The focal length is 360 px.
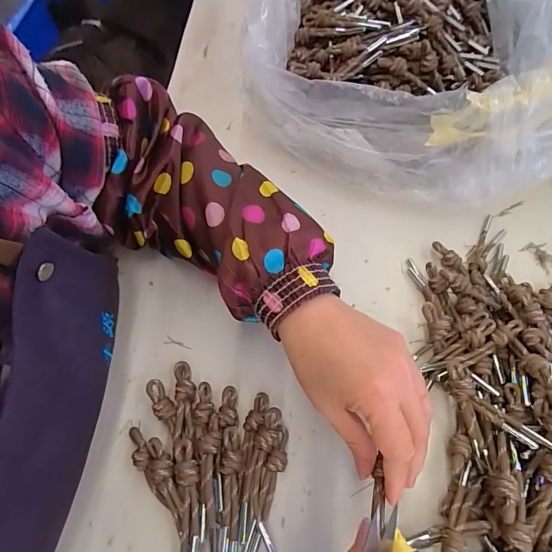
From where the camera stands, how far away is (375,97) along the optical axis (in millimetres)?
312

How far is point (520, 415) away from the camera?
0.876ft

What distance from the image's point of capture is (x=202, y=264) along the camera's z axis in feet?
0.998

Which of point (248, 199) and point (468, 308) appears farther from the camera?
point (468, 308)

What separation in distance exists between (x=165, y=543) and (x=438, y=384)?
0.237m

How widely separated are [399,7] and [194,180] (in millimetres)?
315

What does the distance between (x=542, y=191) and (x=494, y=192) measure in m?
0.101

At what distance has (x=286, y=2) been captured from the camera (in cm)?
40.0

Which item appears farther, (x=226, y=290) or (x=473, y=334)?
(x=473, y=334)

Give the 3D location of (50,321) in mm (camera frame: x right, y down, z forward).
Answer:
(-137, 28, 225)

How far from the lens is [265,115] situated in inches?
15.66

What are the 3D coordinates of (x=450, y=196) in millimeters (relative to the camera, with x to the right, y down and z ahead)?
(175, -80, 358)

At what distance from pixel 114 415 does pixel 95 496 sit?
54 millimetres

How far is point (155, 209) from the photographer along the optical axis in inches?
11.80

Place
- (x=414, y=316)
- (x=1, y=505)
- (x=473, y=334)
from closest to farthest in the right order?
1. (x=1, y=505)
2. (x=473, y=334)
3. (x=414, y=316)

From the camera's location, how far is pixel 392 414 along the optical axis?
0.654 ft

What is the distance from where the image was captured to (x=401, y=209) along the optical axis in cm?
37.3

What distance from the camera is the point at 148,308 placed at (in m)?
0.326

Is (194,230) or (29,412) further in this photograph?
(194,230)

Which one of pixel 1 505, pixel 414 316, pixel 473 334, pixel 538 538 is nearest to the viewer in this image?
pixel 1 505

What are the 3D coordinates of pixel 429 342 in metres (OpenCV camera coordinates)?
(0.136, 0.058, 0.311)

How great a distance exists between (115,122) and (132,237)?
90mm

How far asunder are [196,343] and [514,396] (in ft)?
0.865
